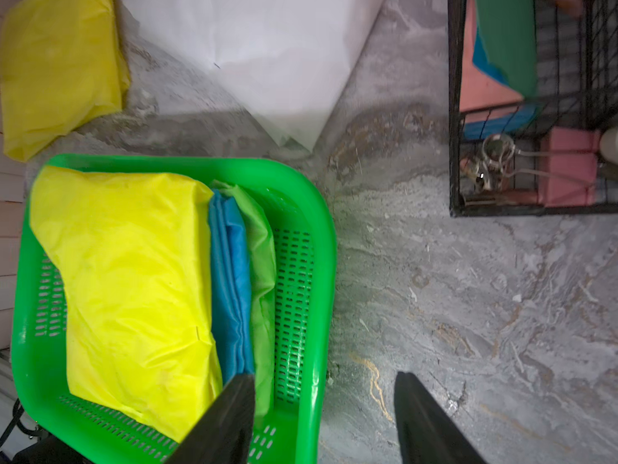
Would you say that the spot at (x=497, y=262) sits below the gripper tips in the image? No.
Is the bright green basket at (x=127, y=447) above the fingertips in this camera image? No.
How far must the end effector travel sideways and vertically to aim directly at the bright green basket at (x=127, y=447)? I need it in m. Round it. Go 0.20m to the left and 0.21m down.
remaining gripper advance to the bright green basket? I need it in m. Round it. Something like 0.09m.
